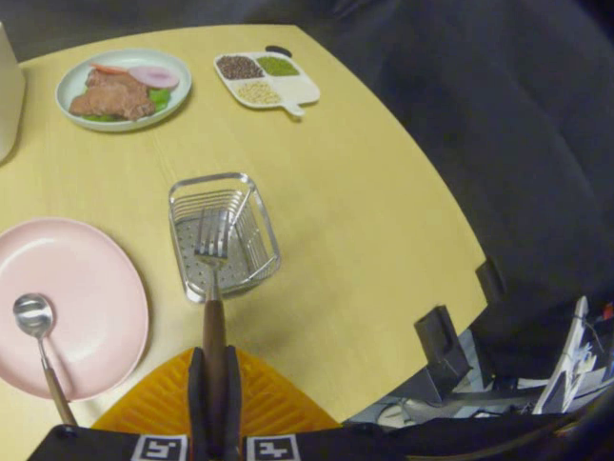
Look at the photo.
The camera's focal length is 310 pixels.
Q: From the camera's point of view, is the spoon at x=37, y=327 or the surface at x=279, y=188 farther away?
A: The surface at x=279, y=188.
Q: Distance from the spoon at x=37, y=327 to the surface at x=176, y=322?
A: Around 14.7 cm.
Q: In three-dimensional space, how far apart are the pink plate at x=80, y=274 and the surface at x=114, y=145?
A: Around 20.3 cm.
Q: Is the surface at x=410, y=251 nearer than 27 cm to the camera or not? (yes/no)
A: No.
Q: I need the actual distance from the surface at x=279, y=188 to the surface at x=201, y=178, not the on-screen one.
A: Around 16.8 cm.
